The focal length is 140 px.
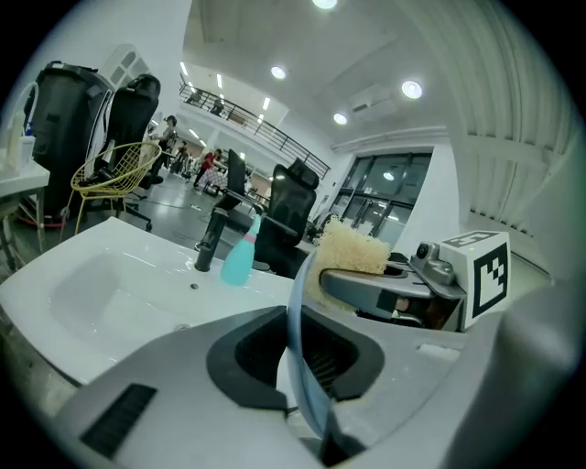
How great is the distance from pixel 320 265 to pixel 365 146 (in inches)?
244.40

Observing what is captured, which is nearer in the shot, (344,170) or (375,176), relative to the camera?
(375,176)

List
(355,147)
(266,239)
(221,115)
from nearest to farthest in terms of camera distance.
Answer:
1. (266,239)
2. (221,115)
3. (355,147)

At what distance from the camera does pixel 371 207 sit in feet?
13.495

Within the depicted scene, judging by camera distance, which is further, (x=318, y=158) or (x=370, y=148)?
(x=318, y=158)

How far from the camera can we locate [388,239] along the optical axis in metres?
3.379

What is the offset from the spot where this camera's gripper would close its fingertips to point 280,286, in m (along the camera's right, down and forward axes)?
(-0.047, 0.127, 0.374)

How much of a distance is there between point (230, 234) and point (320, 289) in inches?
80.23

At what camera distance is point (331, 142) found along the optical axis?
5.560 m

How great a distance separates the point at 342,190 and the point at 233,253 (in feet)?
18.550

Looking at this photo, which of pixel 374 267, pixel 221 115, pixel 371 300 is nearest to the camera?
pixel 371 300

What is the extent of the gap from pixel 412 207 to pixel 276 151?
498.3 cm

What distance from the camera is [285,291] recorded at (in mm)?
471

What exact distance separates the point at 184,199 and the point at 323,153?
575.6cm

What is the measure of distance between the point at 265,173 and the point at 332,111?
3.611 meters

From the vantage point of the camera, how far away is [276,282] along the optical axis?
0.491 metres

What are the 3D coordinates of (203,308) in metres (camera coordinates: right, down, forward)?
(-0.220, 0.181, 0.292)

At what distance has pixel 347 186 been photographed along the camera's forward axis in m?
5.161

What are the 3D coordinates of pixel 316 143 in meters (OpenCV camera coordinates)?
(1.095, -4.093, 5.376)

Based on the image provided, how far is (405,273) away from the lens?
121mm

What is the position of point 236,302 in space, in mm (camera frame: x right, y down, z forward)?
(-147, 178, 339)

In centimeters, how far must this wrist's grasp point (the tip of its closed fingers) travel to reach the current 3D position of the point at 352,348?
5.9

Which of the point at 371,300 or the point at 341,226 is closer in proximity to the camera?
the point at 371,300

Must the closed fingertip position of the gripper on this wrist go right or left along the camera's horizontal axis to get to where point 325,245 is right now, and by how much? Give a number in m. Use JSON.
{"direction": "right", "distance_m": 0.028}

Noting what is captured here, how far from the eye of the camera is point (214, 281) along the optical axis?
0.347 metres

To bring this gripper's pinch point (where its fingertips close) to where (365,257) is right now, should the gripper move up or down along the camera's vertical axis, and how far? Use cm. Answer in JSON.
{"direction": "up", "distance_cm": 3.1}

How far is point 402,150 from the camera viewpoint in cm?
337.3
